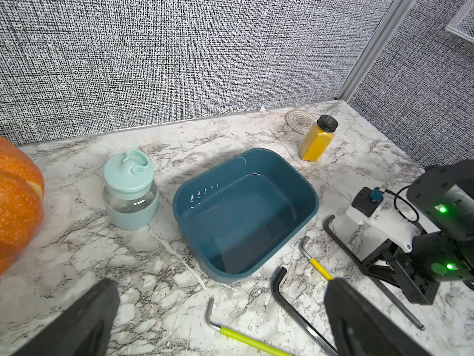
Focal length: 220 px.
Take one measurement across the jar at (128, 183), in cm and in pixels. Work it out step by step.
Real size ≈ 11.5 cm
Endpoints: (123, 153), (137, 229)
Size in pixels = √((137 - 123)² + (229 - 153)²) = 77 px
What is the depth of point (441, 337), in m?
0.346
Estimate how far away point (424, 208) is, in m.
0.237
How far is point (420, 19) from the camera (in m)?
0.604
